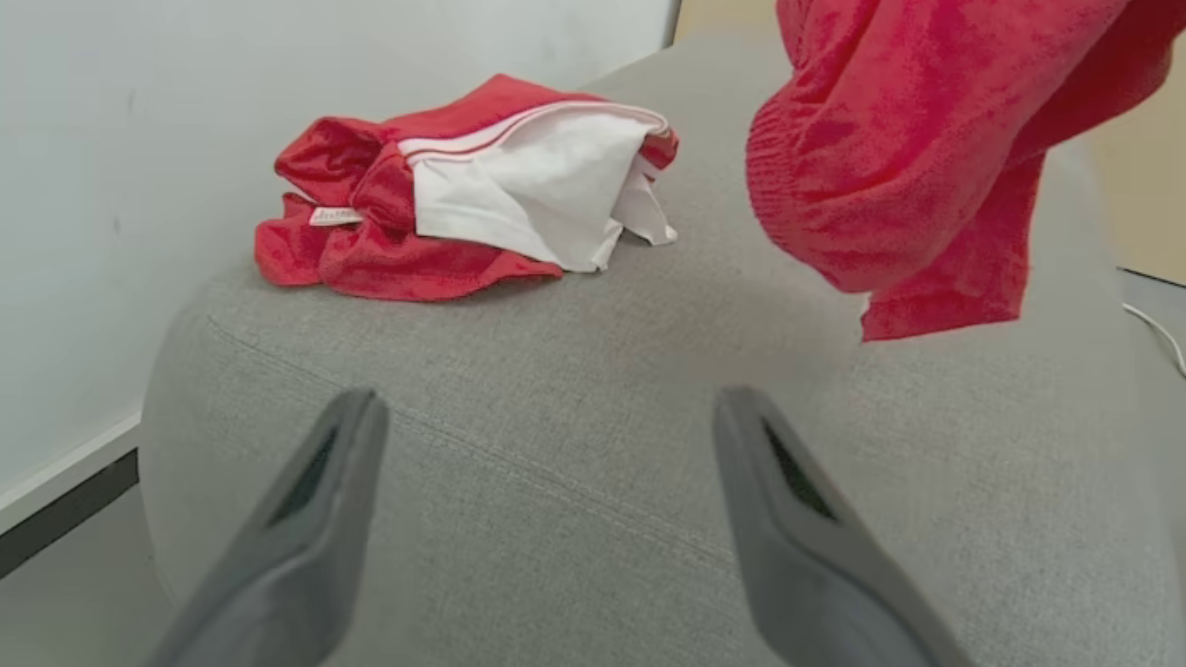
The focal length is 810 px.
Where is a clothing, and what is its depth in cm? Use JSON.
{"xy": [465, 194], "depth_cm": 43.2}
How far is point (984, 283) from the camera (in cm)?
30.6
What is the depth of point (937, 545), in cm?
34.1
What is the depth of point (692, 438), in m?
0.377
